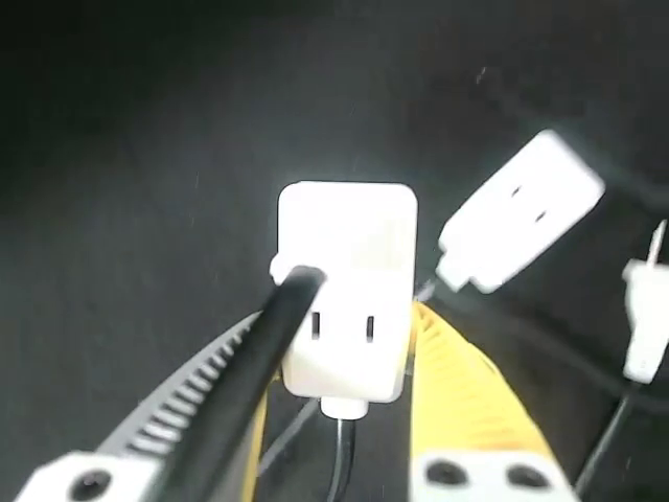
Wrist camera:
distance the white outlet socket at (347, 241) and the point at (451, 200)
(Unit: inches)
3.6 inches

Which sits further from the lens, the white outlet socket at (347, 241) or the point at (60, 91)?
The point at (60, 91)

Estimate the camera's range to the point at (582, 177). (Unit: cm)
16.0 centimeters

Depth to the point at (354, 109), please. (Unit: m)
0.196 meters

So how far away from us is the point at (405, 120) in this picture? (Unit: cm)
19.1 centimeters

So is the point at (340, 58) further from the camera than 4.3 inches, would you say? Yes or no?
Yes

